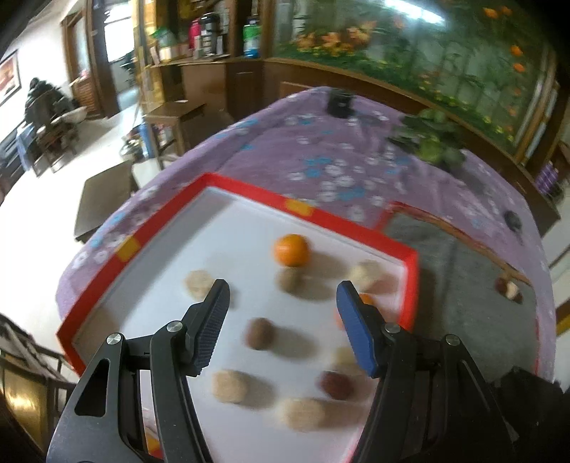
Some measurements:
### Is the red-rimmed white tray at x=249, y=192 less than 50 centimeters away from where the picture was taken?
yes

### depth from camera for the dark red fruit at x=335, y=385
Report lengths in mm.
around 124 millimeters

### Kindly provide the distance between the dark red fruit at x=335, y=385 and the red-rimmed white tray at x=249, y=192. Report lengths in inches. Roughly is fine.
around 8 inches

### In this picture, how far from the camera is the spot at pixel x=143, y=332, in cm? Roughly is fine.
around 15 centimeters

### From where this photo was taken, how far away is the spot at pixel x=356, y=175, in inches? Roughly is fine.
around 12 inches

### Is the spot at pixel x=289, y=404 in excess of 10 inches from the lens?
no

